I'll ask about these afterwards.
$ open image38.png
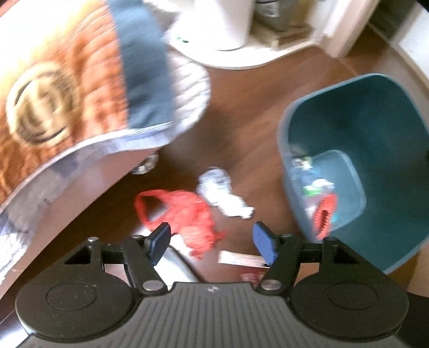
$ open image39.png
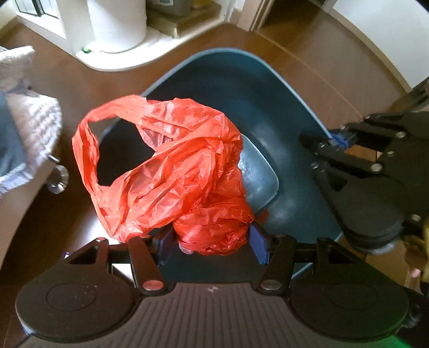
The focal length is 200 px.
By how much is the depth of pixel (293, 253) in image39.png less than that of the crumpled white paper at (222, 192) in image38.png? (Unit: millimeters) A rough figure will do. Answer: 346 mm
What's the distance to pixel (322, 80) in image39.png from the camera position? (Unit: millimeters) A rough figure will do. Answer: approx. 652 mm
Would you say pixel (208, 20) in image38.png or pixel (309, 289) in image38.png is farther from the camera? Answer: pixel (208, 20) in image38.png
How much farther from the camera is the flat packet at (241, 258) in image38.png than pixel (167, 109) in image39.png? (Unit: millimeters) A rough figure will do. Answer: 284 mm
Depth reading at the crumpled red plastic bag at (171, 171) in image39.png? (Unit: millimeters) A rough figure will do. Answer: approx. 108 mm
